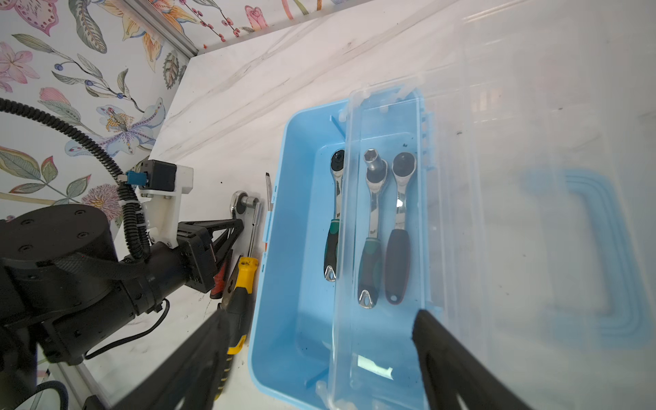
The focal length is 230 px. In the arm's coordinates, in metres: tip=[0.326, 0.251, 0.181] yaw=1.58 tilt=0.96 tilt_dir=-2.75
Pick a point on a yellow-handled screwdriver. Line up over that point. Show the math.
Yellow-handled screwdriver: pixel (237, 296)
Where the gripper would land: (393, 308)
Offset right in the image ≈ -0.189 m
Offset up in the image ≈ 0.011 m
Image right, in the arm's axes = (cos(yaw), sin(yaw)) = (cos(1.58), sin(1.58)) = (-0.009, 1.000)
Image up, in the arm's axes = (-sin(yaw), cos(yaw)) = (-1.000, -0.009)
Move = offset right × image right + offset up × image up = -0.189 × (-0.009, 1.000) + 0.011 × (-1.000, -0.009) = (-0.009, -0.189) m
Target = tip + move = (0.326, 0.251) + (-0.009, -0.189) = (0.317, 0.062) m
Distance to move = √((-0.009)² + (-0.189)²) = 0.189 m
Lined up to begin with (within 0.02 m)? 0.189 ≥ 0.02, so no
